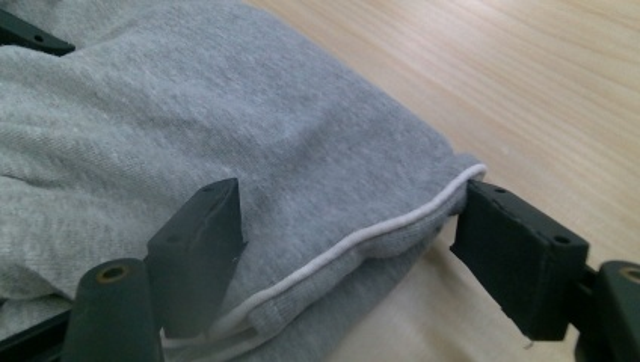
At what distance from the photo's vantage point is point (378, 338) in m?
0.10

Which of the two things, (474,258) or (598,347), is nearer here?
(598,347)

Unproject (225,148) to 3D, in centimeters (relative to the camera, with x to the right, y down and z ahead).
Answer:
(-3.1, -1.1, 11.0)

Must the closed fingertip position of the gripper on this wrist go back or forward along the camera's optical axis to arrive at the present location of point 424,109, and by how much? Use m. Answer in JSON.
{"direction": "forward", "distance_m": 0.039}

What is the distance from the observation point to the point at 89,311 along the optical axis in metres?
0.05

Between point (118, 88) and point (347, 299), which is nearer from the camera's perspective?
point (347, 299)

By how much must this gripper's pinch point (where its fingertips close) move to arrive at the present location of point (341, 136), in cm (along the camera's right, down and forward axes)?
(0.0, -2.3, 1.2)

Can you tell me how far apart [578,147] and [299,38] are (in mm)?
135

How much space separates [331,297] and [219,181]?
0.148 ft

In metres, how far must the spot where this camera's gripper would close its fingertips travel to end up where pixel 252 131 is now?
0.04

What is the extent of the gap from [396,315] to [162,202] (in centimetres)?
8.1

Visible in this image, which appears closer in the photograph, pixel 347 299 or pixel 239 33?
pixel 347 299

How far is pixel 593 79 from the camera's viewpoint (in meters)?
0.16

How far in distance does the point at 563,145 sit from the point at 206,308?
0.500ft

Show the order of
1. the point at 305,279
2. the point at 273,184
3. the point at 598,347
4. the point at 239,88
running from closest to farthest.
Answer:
1. the point at 598,347
2. the point at 305,279
3. the point at 273,184
4. the point at 239,88

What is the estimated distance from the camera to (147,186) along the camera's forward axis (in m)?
0.10

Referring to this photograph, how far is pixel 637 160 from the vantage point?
0.14 m

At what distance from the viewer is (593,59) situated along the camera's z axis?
0.17 m

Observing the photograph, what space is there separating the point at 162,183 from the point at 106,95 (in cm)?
5.1

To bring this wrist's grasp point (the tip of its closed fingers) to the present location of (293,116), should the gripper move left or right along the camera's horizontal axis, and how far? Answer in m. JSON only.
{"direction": "left", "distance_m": 0.019}

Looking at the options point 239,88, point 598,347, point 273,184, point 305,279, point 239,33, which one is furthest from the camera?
point 239,33

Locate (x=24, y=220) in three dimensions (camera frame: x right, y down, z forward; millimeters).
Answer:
(-83, 11, 92)

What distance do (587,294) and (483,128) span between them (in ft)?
0.31

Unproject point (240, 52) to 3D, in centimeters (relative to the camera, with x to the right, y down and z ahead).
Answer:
(-3.6, -5.9, 15.1)

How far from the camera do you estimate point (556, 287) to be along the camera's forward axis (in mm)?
66

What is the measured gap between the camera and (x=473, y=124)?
0.15 metres

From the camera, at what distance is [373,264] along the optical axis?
93 millimetres
